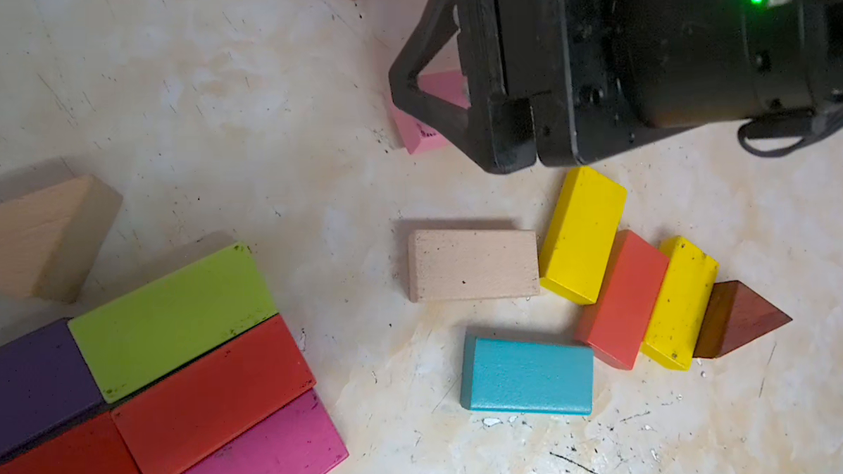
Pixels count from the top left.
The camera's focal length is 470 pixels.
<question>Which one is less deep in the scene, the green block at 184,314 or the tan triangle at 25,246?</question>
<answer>Pretty sure it's the tan triangle.</answer>
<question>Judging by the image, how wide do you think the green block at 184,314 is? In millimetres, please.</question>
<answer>I'd estimate 29 mm.</answer>
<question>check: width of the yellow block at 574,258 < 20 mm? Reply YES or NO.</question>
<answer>NO</answer>
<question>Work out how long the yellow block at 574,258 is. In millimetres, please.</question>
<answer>63 mm end to end.</answer>
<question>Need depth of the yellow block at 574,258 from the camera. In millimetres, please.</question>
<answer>It's 230 mm away.</answer>
